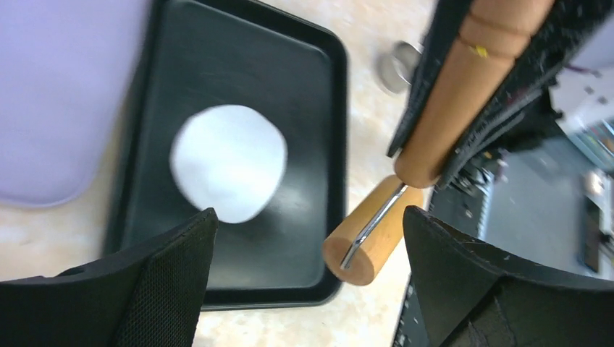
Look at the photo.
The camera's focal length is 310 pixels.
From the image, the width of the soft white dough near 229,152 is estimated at 12 cm.
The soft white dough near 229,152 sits 33 cm from the camera.
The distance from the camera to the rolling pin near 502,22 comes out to 14 cm.
